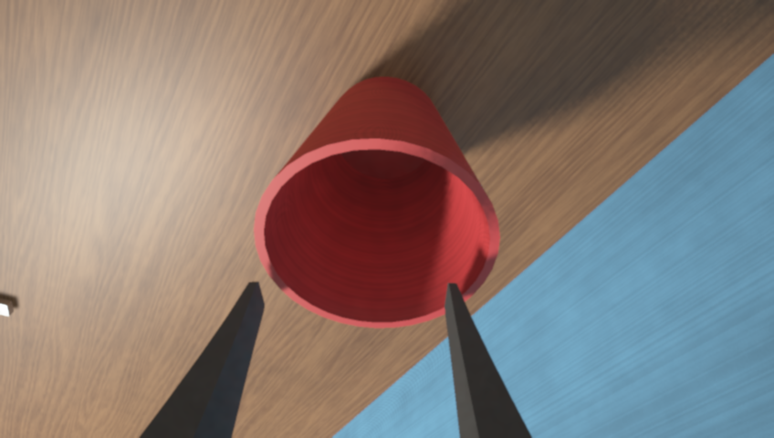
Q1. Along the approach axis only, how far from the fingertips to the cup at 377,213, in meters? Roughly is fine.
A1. 0.06

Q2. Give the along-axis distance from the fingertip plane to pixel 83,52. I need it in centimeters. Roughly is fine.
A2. 10

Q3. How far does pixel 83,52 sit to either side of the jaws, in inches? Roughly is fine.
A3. left: 5

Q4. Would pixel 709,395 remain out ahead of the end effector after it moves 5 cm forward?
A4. No

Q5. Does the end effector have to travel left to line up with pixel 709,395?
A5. No

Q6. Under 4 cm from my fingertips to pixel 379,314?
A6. Yes

